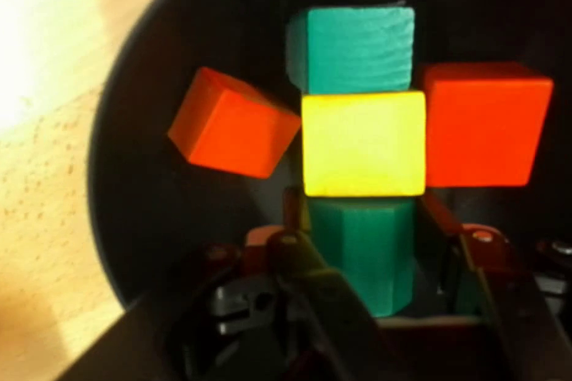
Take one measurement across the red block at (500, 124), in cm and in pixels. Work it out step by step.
Real span ≈ 3.7 cm
Edge pixels: (426, 125), (543, 124)
Span in pixels = √((543 − 426)² + (125 − 124)²) = 117 px
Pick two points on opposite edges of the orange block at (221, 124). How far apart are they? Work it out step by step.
Real span ≈ 3.9 cm
Edge pixels: (181, 105), (283, 154)
Span in pixels = √((283 − 181)² + (154 − 105)²) = 113 px
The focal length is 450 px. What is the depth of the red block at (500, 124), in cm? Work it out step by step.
Depth = focal length × real span / span in pixels = 450 × 3.7 / 117 = 14.2 cm
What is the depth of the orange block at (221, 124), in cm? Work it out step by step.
Depth = focal length × real span / span in pixels = 450 × 3.9 / 113 = 15.5 cm
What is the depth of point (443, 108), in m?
0.141
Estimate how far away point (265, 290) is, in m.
0.118
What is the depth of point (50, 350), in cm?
23.4
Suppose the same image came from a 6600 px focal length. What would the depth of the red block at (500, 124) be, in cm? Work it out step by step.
Depth = focal length × real span / span in pixels = 6600 × 3.7 / 117 = 208.7 cm
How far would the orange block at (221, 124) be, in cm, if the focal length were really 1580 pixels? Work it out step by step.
Depth = focal length × real span / span in pixels = 1580 × 3.9 / 113 = 54.5 cm
